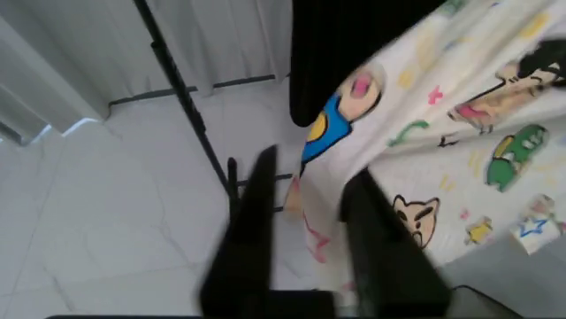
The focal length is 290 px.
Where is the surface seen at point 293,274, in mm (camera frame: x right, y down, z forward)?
(42, 407, 1037)

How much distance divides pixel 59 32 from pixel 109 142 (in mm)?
503

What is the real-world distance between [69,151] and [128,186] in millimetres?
409

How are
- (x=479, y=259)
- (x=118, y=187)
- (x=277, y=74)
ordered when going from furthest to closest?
1. (x=277, y=74)
2. (x=118, y=187)
3. (x=479, y=259)

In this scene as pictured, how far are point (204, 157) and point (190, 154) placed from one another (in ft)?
0.241

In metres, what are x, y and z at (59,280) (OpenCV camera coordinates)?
(-0.835, 0.449, 1.073)

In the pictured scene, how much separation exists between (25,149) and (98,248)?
0.739 metres

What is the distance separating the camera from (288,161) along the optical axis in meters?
1.268

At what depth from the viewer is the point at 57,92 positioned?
1.328m

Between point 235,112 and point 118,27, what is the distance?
2.058 feet

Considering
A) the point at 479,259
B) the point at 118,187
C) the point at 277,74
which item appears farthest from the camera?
the point at 277,74

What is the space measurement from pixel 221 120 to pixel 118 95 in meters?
0.584

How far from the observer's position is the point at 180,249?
110.9cm

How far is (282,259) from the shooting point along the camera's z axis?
1.060m

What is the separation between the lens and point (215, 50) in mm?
1411

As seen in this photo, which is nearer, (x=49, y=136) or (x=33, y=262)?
(x=33, y=262)

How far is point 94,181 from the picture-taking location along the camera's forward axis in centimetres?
129.8

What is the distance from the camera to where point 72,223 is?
1193 millimetres

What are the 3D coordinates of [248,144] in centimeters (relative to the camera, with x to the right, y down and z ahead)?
(-15.7, -7.5, 135.8)

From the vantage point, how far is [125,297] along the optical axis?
1030 mm

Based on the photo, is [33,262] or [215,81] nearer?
[33,262]

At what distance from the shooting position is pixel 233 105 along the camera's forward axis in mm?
1492

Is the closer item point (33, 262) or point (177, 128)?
point (33, 262)
